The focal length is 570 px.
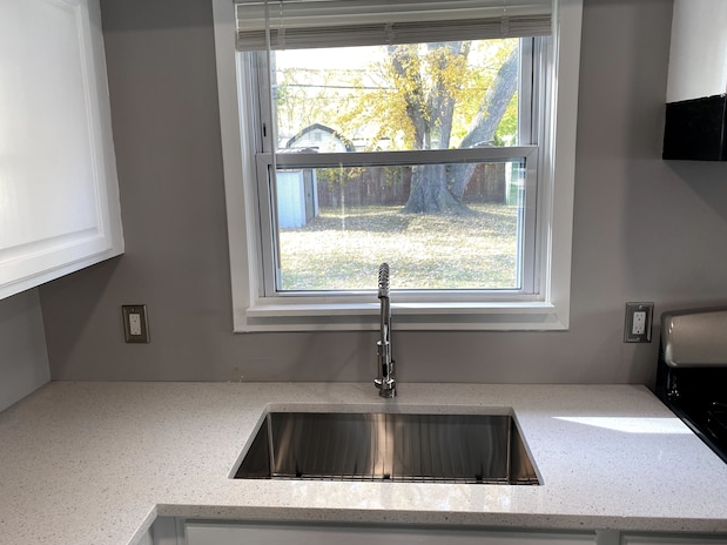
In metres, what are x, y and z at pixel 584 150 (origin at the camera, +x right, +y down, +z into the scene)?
(0.62, -0.34, 1.59)

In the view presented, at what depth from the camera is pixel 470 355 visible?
1738mm

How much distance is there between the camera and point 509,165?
1705 mm

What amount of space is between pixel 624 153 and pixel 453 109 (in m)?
0.49

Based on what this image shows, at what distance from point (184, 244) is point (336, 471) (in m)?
0.82

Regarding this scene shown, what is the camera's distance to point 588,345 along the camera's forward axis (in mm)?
1698

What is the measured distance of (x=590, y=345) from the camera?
170cm

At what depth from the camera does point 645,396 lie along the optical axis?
1.63 meters

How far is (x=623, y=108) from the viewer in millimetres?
1564

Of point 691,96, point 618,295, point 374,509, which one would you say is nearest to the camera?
point 374,509

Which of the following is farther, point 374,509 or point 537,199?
point 537,199

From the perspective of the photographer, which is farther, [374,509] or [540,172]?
[540,172]

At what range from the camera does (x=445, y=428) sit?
5.35ft

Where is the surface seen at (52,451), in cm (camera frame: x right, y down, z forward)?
(-76, 44, 139)

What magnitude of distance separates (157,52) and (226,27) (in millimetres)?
219

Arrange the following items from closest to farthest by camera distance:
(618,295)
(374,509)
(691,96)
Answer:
1. (374,509)
2. (691,96)
3. (618,295)

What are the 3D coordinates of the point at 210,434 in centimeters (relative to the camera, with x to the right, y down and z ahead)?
(-39, 42, 147)

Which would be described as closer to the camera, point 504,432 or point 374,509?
point 374,509

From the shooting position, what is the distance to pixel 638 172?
62.6 inches

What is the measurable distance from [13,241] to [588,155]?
1.46 meters

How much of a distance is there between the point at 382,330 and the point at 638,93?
959 millimetres

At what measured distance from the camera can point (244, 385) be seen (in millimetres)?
1775

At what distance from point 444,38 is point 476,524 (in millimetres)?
1246
